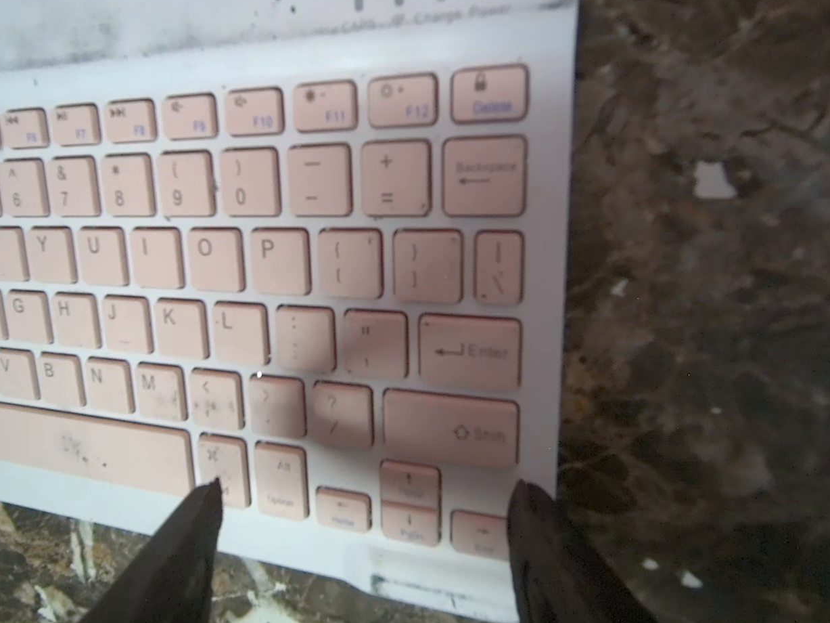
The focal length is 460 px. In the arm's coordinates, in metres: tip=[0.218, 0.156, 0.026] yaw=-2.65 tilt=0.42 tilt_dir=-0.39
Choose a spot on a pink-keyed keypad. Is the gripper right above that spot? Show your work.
Pink-keyed keypad: pixel (152, 263)
Going straight down, the gripper lands at: (377, 471)
Offset right in the picture ~ -0.057 m
Offset up in the picture ~ 0.043 m
Picture right, in the arm's axes = (cos(yaw), sin(yaw)) = (cos(-2.65), sin(-2.65)) = (-0.882, -0.472)
Picture up, in the arm's axes = (-sin(yaw), cos(yaw)) = (0.472, -0.882)
Move = offset right * picture right + offset up * picture up = -0.057 * (-0.882, -0.472) + 0.043 * (0.472, -0.882) = (0.071, -0.011) m
New position = tip + move = (0.218, 0.156) + (0.071, -0.011) = (0.289, 0.145) m
Length of the move = sqrt(0.071**2 + (-0.011)**2) = 0.072 m
Lined up (within 0.02 m)? 0.072 >= 0.02, so no
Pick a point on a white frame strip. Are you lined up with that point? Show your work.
White frame strip: pixel (139, 13)
Going straight down, the gripper lands at: (377, 471)
Offset right in the picture ~ -0.057 m
Offset up in the picture ~ 0.099 m
Picture right, in the arm's axes = (cos(yaw), sin(yaw)) = (cos(-2.65), sin(-2.65)) = (-0.882, -0.472)
Picture up, in the arm's axes = (-sin(yaw), cos(yaw)) = (0.472, -0.882)
Move = offset right * picture right + offset up * picture up = -0.057 * (-0.882, -0.472) + 0.099 * (0.472, -0.882) = (0.097, -0.060) m
New position = tip + move = (0.218, 0.156) + (0.097, -0.060) = (0.315, 0.096) m
Length of the move = sqrt(0.097**2 + (-0.060)**2) = 0.114 m
Lined up (within 0.02 m)? 0.114 >= 0.02, so no
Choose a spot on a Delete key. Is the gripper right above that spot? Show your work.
Delete key: pixel (490, 94)
Going straight down, the gripper lands at: (377, 471)
Offset right in the picture ~ 0.022 m
Offset up in the picture ~ 0.078 m
Picture right, in the arm's axes = (cos(yaw), sin(yaw)) = (cos(-2.65), sin(-2.65)) = (-0.882, -0.472)
Picture up, in the arm's axes = (-sin(yaw), cos(yaw)) = (0.472, -0.882)
Move = offset right * picture right + offset up * picture up = 0.022 * (-0.882, -0.472) + 0.078 * (0.472, -0.882) = (0.017, -0.079) m
New position = tip + move = (0.218, 0.156) + (0.017, -0.079) = (0.235, 0.077) m
Length of the move = sqrt(0.017**2 + (-0.079)**2) = 0.081 m
Lined up (within 0.02 m)? 0.081 >= 0.02, so no
